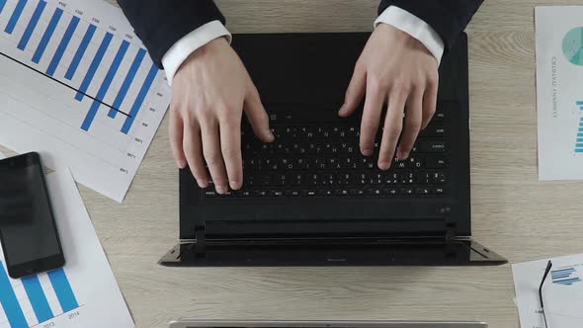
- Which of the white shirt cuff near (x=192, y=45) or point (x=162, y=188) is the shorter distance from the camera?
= white shirt cuff near (x=192, y=45)
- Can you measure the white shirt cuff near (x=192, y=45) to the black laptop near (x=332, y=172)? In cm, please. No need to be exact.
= 22
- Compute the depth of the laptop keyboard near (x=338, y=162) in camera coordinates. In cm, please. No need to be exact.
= 92
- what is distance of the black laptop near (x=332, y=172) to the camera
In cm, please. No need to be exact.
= 92
